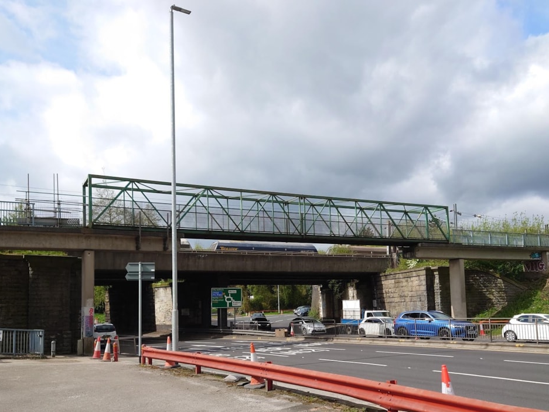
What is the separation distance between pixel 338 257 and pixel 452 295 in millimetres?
10680

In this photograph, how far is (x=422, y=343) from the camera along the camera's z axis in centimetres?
2747

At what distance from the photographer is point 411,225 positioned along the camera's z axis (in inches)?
1707

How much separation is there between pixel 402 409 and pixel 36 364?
16.1m

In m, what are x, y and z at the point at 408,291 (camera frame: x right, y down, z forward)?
(11.16, 7.15, 46.00)

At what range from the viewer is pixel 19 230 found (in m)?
28.9

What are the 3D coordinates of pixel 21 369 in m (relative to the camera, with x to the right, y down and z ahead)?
(-8.03, 5.19, 17.71)

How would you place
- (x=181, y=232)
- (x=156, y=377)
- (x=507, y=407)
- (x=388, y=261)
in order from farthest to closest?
(x=388, y=261), (x=181, y=232), (x=156, y=377), (x=507, y=407)

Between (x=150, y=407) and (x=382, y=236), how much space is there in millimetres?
33850

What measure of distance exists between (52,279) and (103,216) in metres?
4.60

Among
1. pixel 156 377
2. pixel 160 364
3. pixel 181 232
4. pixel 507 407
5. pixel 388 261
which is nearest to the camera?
pixel 507 407

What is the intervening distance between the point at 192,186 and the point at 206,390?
2461cm

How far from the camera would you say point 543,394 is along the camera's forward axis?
38.5 ft

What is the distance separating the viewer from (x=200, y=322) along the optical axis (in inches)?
2082

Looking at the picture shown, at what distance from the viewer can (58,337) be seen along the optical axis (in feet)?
105

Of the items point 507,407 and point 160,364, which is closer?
point 507,407

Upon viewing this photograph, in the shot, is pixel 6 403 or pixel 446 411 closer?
pixel 446 411

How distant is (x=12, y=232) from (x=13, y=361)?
9454mm

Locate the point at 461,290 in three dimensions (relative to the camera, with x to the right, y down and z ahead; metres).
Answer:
(14.54, 6.61, 42.75)

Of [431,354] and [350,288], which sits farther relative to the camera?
[350,288]

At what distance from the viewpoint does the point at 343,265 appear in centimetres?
4909

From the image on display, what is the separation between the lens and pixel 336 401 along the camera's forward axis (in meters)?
10.2

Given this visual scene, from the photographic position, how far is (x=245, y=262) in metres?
46.8
